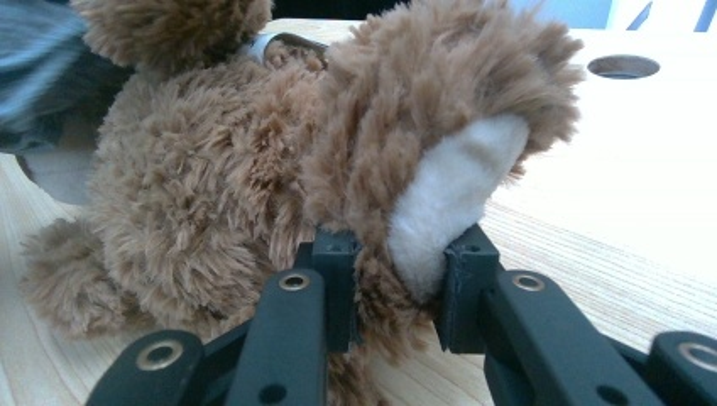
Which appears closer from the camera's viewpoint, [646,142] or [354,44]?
[354,44]

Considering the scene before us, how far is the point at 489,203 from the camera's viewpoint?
8.32 inches

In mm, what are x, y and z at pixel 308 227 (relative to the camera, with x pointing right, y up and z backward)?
(-13, -6, -95)

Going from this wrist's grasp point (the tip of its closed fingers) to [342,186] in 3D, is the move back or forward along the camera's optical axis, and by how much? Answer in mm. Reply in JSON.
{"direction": "back", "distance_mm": 27}

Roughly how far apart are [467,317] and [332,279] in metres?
0.030

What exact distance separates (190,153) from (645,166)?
23.9 centimetres

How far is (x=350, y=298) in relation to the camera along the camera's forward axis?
8.0cm

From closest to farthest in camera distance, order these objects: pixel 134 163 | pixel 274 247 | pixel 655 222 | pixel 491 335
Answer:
pixel 491 335 < pixel 274 247 < pixel 134 163 < pixel 655 222

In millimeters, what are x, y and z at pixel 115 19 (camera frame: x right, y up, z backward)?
(-77, 59, -117)

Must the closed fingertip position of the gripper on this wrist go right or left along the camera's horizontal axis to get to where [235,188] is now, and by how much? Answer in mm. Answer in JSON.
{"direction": "left", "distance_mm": 46}

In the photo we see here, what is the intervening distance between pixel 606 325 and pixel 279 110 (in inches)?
5.85

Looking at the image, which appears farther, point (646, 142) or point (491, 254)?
point (646, 142)

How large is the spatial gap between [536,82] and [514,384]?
0.191 feet

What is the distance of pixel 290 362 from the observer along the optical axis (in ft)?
0.167

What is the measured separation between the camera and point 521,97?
75 millimetres

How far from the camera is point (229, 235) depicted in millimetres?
106

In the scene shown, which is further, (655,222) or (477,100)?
(655,222)

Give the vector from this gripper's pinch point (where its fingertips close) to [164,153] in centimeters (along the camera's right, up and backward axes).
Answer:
(-7.7, 2.4, -1.8)

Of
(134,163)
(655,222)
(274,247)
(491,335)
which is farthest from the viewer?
(655,222)

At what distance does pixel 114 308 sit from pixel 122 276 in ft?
0.217

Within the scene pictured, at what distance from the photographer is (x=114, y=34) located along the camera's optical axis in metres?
0.120

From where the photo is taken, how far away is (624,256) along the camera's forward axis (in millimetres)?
167

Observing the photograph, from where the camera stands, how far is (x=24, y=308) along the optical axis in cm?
21.7

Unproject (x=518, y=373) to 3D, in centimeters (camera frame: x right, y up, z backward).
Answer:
(2.8, -3.0, -6.4)

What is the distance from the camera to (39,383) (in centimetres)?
17.5

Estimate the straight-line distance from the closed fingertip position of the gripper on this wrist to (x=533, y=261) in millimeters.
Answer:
100

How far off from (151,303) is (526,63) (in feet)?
0.422
